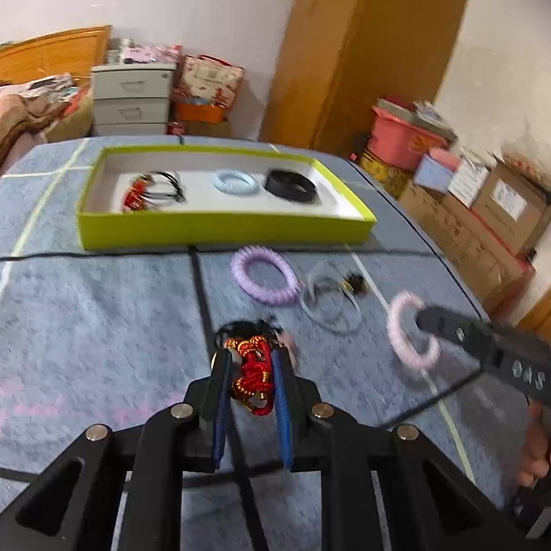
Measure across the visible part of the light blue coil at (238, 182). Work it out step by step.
True size ≈ 5.5 cm
Opposite edges: (211, 179), (260, 186)
Size in pixels = √((260 - 211)² + (186 - 179)²) = 49 px
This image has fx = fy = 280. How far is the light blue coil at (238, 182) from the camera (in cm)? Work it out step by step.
Distance from the camera = focal length · true size / size in pixels = 280 · 5.5 / 49 = 31.4 cm
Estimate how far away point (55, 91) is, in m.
0.890
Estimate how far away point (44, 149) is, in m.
0.308
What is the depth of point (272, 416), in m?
0.138
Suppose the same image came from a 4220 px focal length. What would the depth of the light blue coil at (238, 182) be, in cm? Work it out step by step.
Distance from the camera = focal length · true size / size in pixels = 4220 · 5.5 / 49 = 473.7 cm
